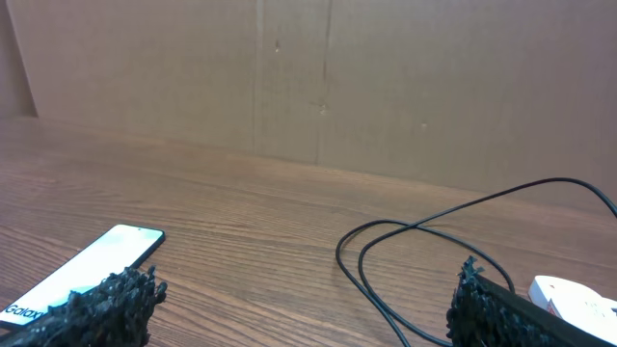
<question>Estimate how much forward motion is left before the fingertips come level with the phone located at <120, 250>. (in m) Just the number.</question>
<answer>0.228</answer>
<question>Tell me which way, left or right, the TCP should go for the phone located at <120, 250>.</question>
<answer>left</answer>
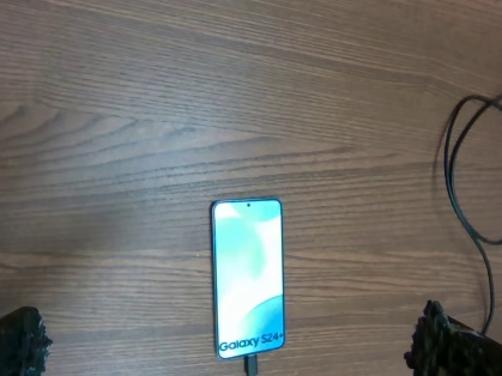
<question>Estimate how much forward motion is left before the fingertips come level with the phone located at <247, 219>. (in m) Just the number.</question>
<answer>0.268</answer>
<question>Tell me which way, left or right, the TCP should go for the phone located at <247, 219>.</question>
<answer>right</answer>
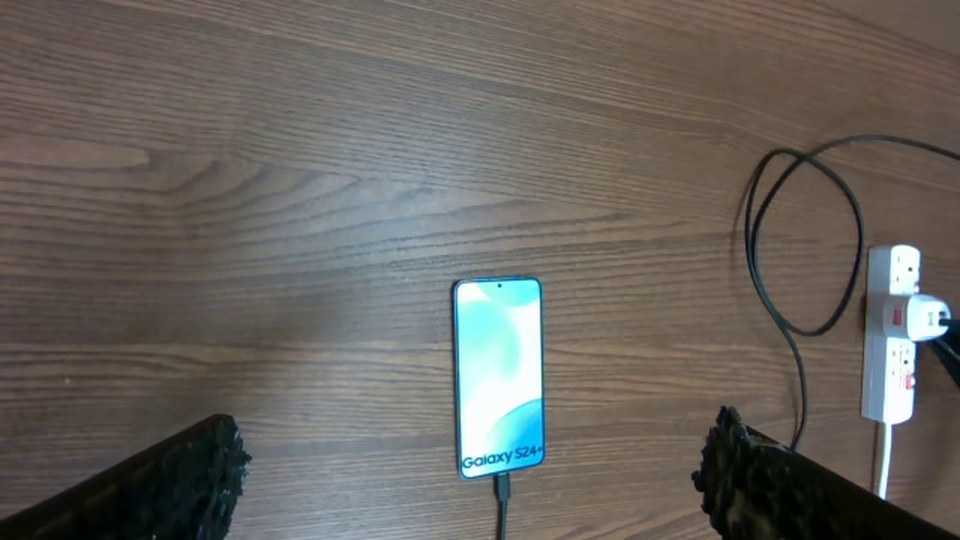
<question>Estimate how much forward motion is left before the fingertips come level with the phone located at <498, 309>. (in m) Just the number.</question>
<answer>0.267</answer>
<question>Tell me which way, left or right, the TCP should go for the phone located at <498, 309>.</question>
<answer>right</answer>
